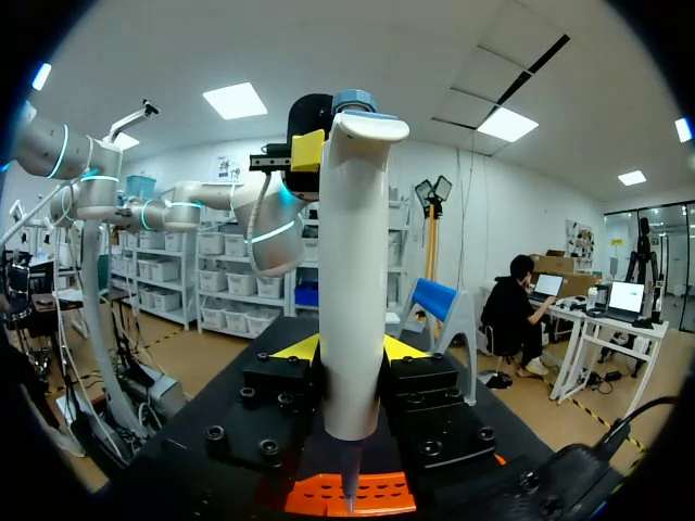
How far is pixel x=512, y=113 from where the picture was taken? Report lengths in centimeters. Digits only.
162.0
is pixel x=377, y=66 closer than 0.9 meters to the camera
no
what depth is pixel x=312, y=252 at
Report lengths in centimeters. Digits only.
226.9
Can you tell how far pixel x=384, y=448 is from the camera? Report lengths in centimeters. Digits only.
28.2
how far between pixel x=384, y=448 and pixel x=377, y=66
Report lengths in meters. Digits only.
2.238
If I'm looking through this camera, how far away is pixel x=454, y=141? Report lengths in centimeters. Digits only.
261.5
